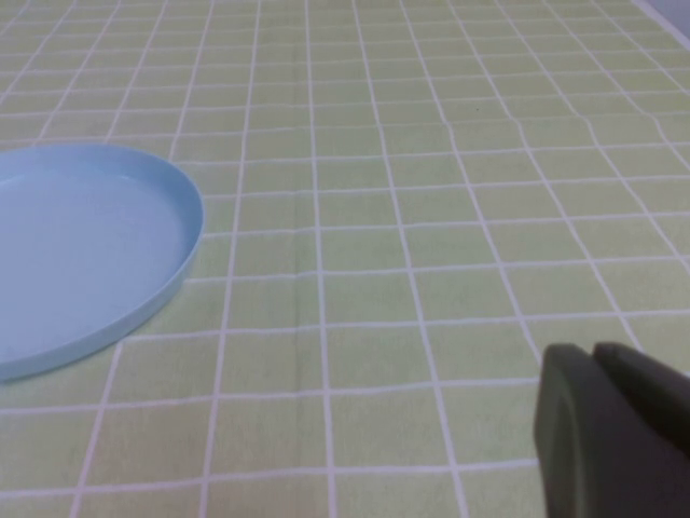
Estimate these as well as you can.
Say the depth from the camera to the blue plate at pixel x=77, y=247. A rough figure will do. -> 0.36 meters.
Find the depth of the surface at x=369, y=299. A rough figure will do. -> Roughly 0.33 meters from the viewpoint.
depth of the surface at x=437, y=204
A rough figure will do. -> Approximately 0.39 meters.
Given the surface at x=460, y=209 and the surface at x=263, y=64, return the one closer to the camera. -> Closer: the surface at x=460, y=209
